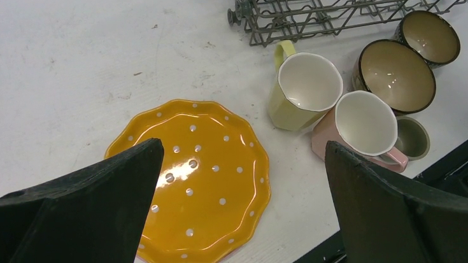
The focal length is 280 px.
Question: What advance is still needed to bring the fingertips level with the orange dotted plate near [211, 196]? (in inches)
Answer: 2.0 inches

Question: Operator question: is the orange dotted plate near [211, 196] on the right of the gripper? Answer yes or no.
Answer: no

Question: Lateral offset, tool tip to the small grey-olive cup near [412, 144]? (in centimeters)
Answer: right: 25.2 centimeters

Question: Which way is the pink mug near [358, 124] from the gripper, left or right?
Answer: right

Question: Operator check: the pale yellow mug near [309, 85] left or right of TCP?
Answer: right

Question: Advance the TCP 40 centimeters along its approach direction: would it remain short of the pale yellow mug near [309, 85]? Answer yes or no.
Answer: no

